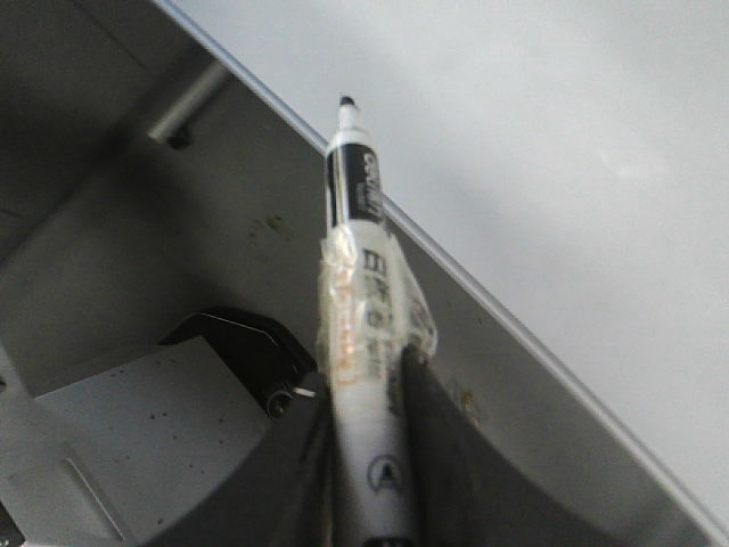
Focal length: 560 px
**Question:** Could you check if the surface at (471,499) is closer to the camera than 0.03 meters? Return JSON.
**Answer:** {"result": false}

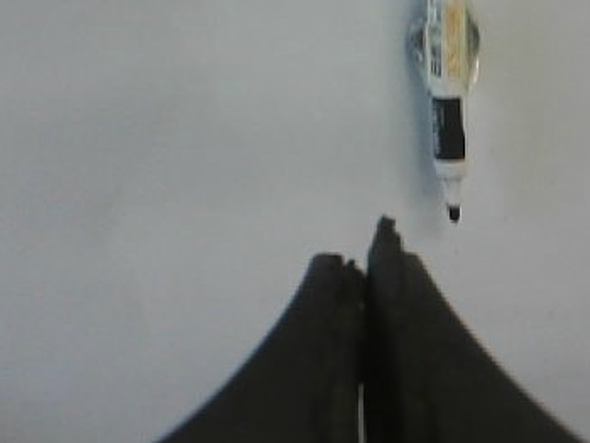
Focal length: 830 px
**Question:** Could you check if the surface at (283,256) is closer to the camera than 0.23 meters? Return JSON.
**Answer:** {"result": false}

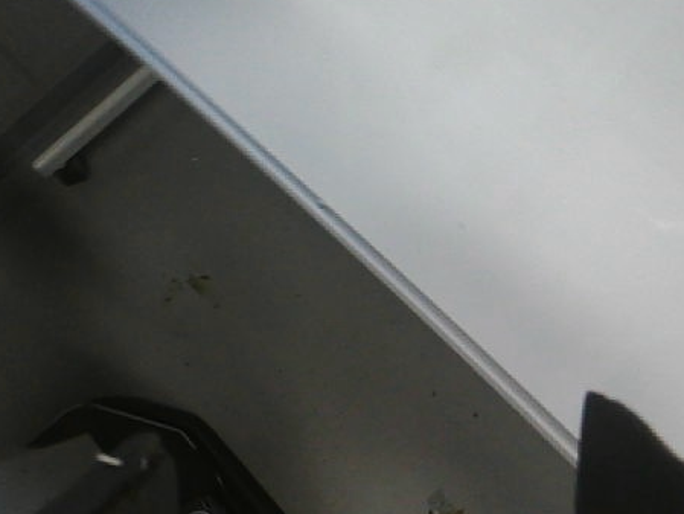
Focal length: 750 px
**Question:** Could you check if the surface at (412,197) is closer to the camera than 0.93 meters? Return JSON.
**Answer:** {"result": true}

